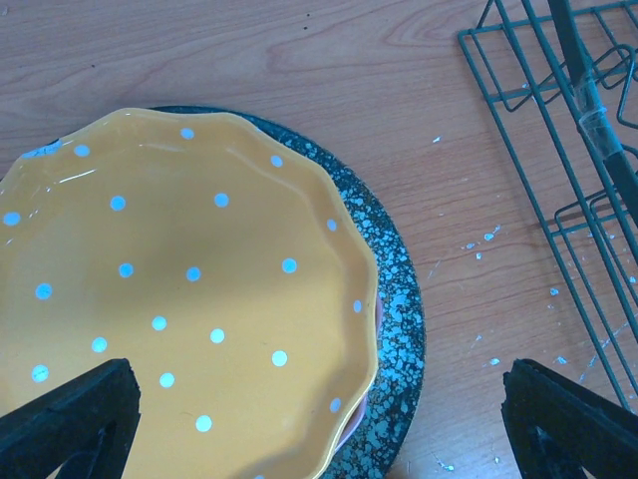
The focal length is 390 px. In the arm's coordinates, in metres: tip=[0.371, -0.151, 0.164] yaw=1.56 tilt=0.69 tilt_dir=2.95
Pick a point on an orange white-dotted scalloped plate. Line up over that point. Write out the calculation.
Orange white-dotted scalloped plate: pixel (173, 243)
Spot straight below the gripper: (291, 361)
Offset right in the picture ≈ -0.060 m
Offset up in the picture ≈ 0.056 m
Picture right, in the arm's axes = (cos(yaw), sin(yaw)) = (cos(1.56), sin(1.56)) = (0.011, 1.000)
Picture up, in the arm's axes = (-sin(yaw), cos(yaw)) = (-1.000, 0.011)
Move = offset right × picture right + offset up × picture up = -0.060 × (0.011, 1.000) + 0.056 × (-1.000, 0.011) = (-0.057, -0.059) m
New position = tip + move = (0.371, -0.151) + (-0.057, -0.059) = (0.314, -0.210) m
Length of the move = √((-0.057)² + (-0.059)²) = 0.082 m
Lined up before the move (within 0.02 m)? 0.082 ≥ 0.02, so no
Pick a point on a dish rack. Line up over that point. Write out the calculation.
Dish rack: pixel (514, 50)
Spot straight below the gripper: (291, 361)
Offset right in the picture ≈ 0.179 m
Offset up in the picture ≈ 0.236 m
Picture right, in the arm's axes = (cos(yaw), sin(yaw)) = (cos(1.56), sin(1.56)) = (0.011, 1.000)
Picture up, in the arm's axes = (-sin(yaw), cos(yaw)) = (-1.000, 0.011)
Move = offset right × picture right + offset up × picture up = 0.179 × (0.011, 1.000) + 0.236 × (-1.000, 0.011) = (-0.234, 0.182) m
New position = tip + move = (0.371, -0.151) + (-0.234, 0.182) = (0.137, 0.031) m
Length of the move = √((-0.234)² + 0.182²) = 0.296 m
Lined up before the move (within 0.02 m)? 0.296 ≥ 0.02, so no
